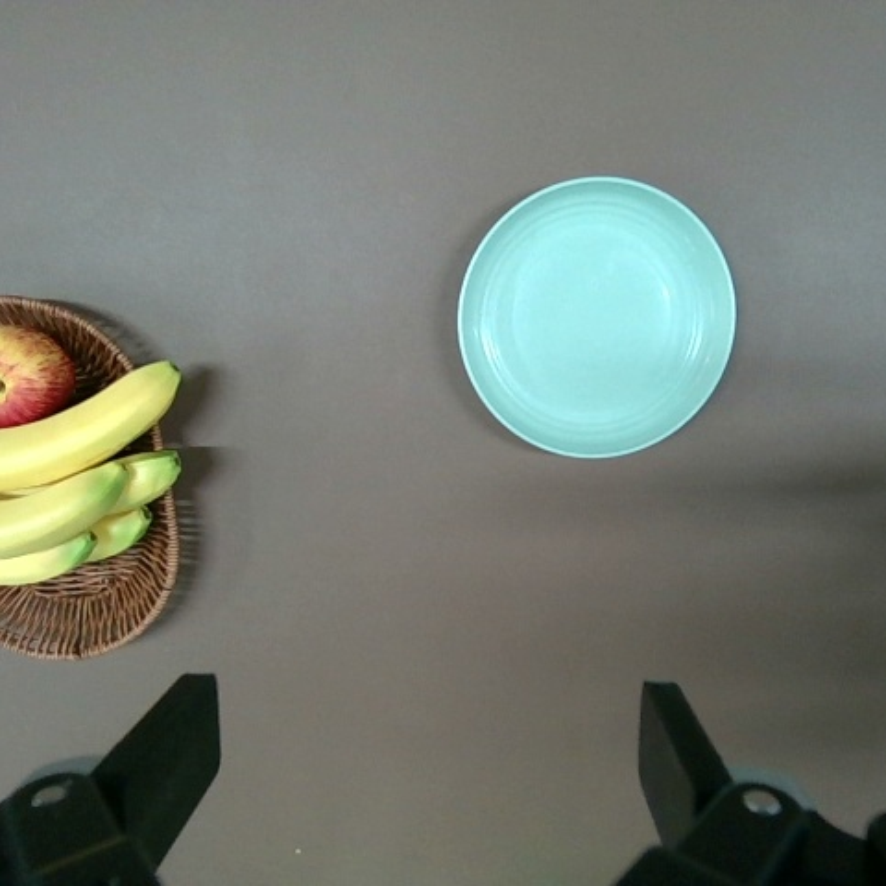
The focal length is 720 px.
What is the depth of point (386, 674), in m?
0.595
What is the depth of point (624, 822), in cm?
62.6
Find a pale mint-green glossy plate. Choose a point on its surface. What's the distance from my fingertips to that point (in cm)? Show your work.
Where the fingertips would meet: pixel (431, 721), depth ≈ 16.4 cm
Pale mint-green glossy plate: pixel (595, 303), depth ≈ 53.0 cm
Forward = object depth − fingertip depth = 53.0 − 16.4 = 36.6 cm
Right of the fingertips ≈ 9.8 cm
Down from the fingertips ≈ -17.1 cm
Total distance = √(forward² + right² + down²) = √(36.6² + 9.8² + (-17.1)²) = 41.6 cm
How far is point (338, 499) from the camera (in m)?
0.564
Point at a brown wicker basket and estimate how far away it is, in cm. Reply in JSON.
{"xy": [91, 610], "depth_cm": 57.0}
